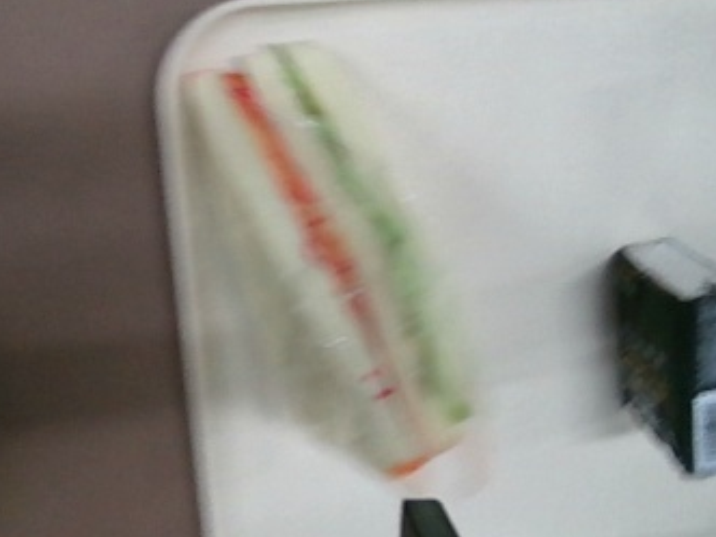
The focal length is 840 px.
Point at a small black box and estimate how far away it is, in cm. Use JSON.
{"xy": [684, 356], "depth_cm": 29.5}
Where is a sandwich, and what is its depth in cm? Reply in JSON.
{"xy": [331, 259], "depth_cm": 25.2}
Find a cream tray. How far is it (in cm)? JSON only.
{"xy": [591, 117], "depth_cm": 31.4}
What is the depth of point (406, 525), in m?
0.140
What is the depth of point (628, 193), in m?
0.325
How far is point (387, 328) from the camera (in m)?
0.239
